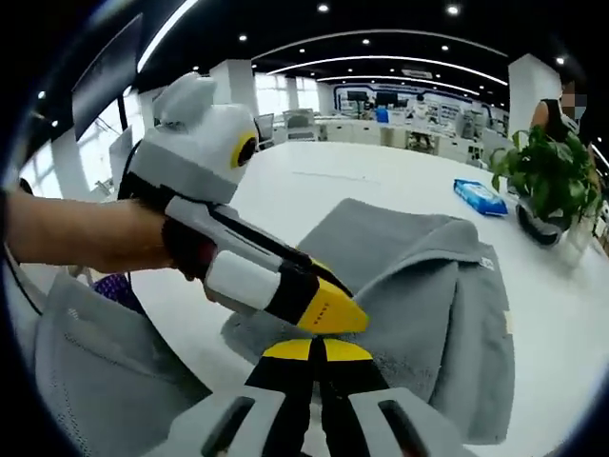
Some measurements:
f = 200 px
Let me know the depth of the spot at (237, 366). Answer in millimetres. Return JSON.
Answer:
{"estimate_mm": 169}
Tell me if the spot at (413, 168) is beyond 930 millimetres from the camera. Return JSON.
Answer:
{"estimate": false}
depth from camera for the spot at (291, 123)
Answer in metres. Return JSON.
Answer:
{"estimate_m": 2.357}
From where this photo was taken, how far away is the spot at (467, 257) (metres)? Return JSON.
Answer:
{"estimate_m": 0.236}
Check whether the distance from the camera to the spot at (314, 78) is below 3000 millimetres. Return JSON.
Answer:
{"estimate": false}
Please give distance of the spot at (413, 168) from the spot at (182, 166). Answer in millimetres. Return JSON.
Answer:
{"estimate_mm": 759}
